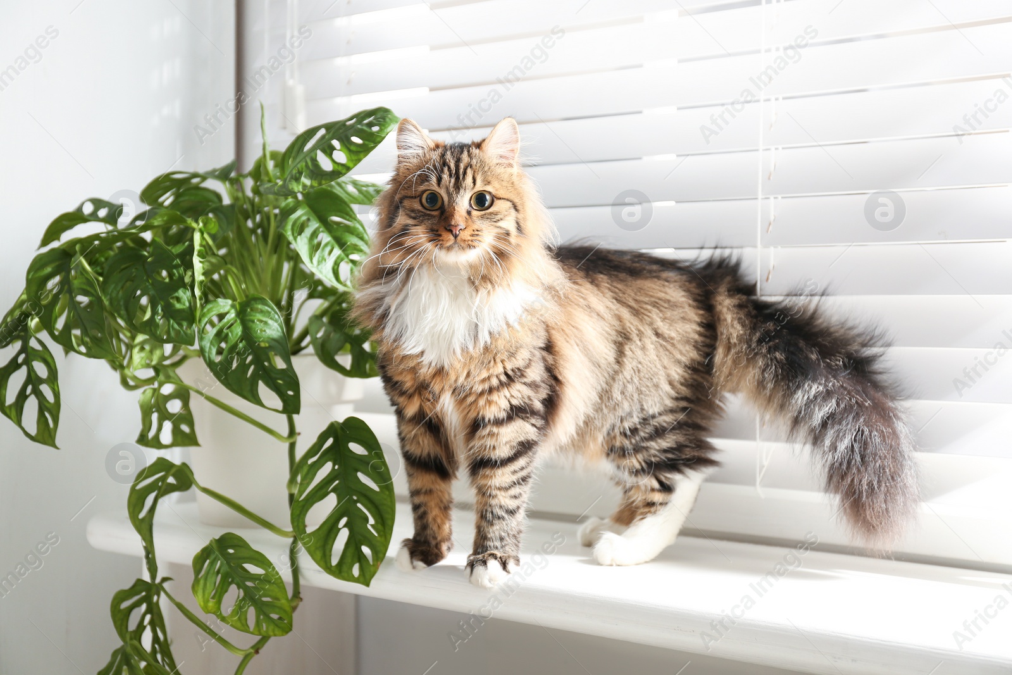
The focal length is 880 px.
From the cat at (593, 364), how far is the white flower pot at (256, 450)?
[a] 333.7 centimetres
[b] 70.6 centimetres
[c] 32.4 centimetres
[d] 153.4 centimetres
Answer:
[c] 32.4 centimetres
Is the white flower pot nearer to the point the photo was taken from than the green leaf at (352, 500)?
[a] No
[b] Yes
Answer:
[a] No
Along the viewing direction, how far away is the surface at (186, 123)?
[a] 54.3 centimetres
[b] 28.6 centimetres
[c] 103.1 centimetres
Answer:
[c] 103.1 centimetres
